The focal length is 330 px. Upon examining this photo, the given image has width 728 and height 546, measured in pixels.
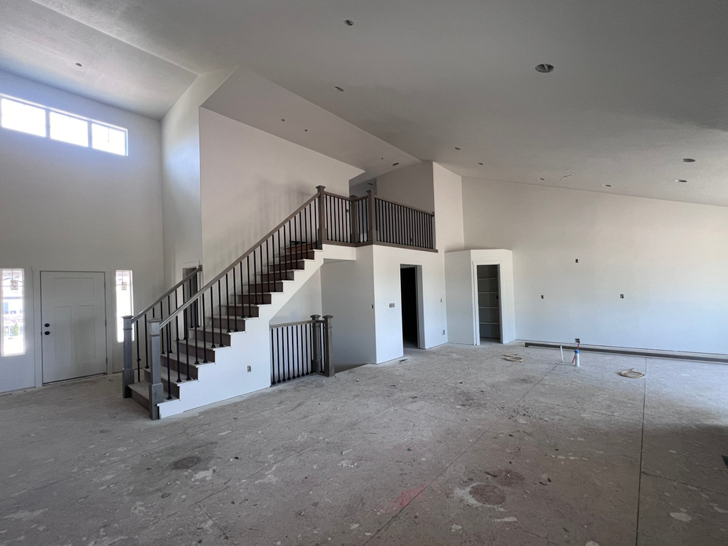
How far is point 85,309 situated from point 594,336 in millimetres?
10709

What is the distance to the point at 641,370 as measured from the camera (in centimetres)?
548

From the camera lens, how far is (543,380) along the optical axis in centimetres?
511

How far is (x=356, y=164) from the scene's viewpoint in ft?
29.0

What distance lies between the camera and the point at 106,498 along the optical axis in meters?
2.42

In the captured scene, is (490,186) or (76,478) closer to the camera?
(76,478)

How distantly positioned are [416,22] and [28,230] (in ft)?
23.5

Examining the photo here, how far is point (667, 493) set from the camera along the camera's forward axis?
2302mm

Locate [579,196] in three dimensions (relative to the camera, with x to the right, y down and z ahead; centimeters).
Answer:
(491, -173, 766)

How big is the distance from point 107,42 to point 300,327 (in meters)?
5.34

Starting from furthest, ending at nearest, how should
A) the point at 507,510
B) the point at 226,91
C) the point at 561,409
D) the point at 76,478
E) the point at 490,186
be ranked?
the point at 490,186, the point at 226,91, the point at 561,409, the point at 76,478, the point at 507,510

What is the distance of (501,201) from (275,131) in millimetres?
5805

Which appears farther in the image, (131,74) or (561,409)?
(131,74)

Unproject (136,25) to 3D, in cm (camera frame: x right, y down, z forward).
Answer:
(-308, -334, 461)

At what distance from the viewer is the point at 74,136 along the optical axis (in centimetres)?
650

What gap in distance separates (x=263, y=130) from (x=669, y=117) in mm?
6476

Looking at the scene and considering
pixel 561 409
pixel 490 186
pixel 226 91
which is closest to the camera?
pixel 561 409

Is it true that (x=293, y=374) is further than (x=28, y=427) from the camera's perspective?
Yes

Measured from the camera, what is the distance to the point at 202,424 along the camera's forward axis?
3768 millimetres

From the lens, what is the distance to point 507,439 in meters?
3.17

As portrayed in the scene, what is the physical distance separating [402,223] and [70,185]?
6672 millimetres

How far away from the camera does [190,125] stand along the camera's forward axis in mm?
6420

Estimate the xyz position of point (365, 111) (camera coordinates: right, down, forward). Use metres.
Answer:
(0.02, -2.67, 5.63)
